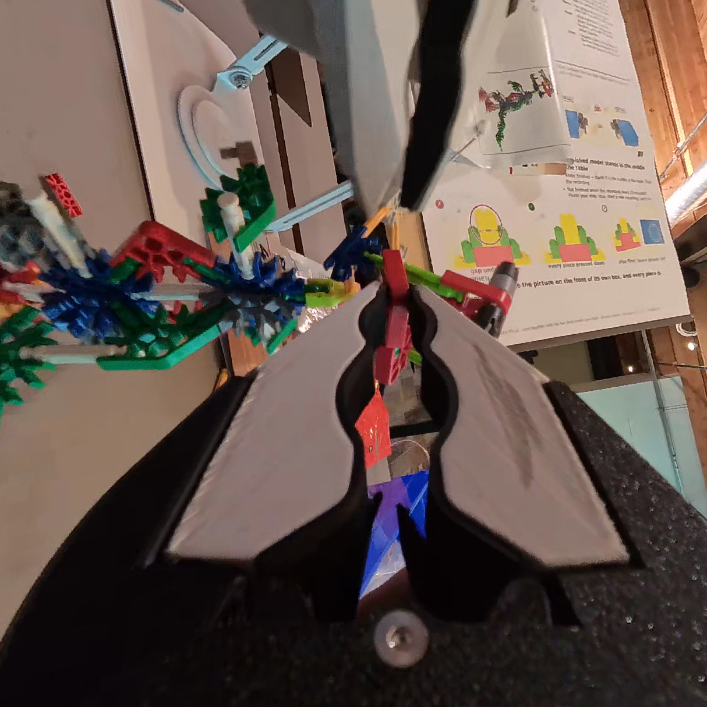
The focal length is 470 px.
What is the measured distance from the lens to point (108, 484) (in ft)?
0.853

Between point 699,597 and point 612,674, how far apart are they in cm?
1.9

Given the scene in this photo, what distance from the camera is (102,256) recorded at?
15.0cm

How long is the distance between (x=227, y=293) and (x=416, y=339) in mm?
62

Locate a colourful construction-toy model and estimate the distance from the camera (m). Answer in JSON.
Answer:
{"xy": [159, 294], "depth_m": 0.153}

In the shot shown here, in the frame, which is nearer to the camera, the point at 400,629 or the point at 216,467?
the point at 400,629

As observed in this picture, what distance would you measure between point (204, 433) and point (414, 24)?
0.109 m

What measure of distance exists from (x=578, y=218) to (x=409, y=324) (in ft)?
0.988

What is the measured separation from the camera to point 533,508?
0.069 metres

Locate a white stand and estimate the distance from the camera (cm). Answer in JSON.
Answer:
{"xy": [165, 52], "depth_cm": 36.3}

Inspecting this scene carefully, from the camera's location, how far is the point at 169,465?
0.081 metres

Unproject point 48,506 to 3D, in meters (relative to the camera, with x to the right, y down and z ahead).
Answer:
(-0.136, 0.069, 0.232)

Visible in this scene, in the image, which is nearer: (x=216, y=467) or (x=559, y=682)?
(x=559, y=682)

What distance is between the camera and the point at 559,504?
0.225 ft

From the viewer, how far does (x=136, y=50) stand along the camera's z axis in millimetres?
335

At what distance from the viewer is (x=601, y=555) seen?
2.43 inches

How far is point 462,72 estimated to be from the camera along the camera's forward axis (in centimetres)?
13.2

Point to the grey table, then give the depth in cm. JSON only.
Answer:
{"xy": [26, 476], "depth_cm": 22.6}

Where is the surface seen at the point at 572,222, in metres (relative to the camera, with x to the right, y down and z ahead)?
(0.179, -0.107, 0.361)
